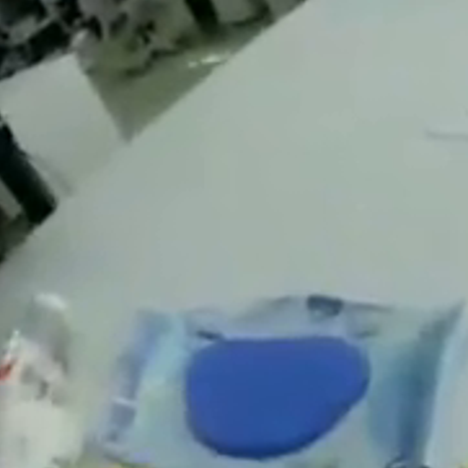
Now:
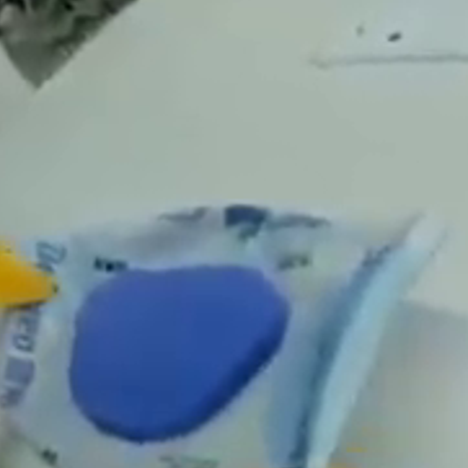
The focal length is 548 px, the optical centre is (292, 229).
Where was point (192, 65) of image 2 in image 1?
[312, 123]
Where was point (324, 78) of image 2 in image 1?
[444, 150]
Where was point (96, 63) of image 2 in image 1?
[207, 107]
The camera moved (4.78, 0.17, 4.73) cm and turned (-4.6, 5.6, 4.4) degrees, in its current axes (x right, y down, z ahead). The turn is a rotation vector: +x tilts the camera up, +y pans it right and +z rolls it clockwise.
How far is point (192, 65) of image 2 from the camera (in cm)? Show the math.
In image 1: (312, 123)
Lens distortion: too large to triangulate
Depth by eye ≈ 46.7 cm
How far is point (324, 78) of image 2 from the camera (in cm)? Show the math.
In image 1: (444, 150)
Lens distortion: too large to triangulate
Depth by eye ≈ 35.5 cm
